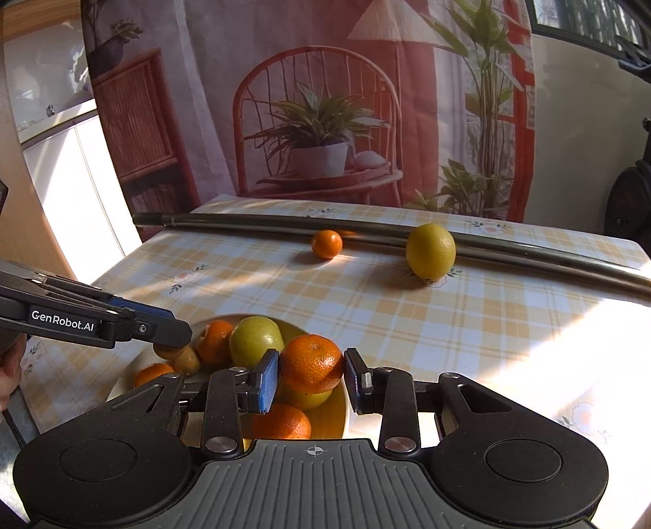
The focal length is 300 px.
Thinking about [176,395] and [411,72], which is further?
[411,72]

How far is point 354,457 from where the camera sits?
5.2cm

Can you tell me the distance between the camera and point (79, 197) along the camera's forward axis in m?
0.94

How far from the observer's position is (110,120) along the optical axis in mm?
541

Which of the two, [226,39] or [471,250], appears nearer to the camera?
[471,250]

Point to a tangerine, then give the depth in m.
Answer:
(311,362), 0.139 m

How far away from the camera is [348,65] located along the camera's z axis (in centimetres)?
56.4

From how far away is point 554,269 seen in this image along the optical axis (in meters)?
0.27

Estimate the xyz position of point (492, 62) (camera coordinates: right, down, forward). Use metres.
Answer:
(0.498, -0.613, 0.556)

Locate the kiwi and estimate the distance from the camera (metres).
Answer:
(168,351), 0.187 metres

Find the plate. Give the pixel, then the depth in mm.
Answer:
(220, 318), 270 mm

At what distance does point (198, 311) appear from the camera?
12.95 inches

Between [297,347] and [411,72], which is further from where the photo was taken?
[411,72]

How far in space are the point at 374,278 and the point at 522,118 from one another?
818 millimetres

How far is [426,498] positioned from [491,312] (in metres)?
0.27

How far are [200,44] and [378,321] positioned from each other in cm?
68.7

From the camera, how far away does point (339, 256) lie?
1.241ft

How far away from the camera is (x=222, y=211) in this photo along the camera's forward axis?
577 millimetres

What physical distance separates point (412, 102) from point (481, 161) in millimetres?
279

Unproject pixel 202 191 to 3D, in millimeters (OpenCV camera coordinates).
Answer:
(-272, -233, 700)
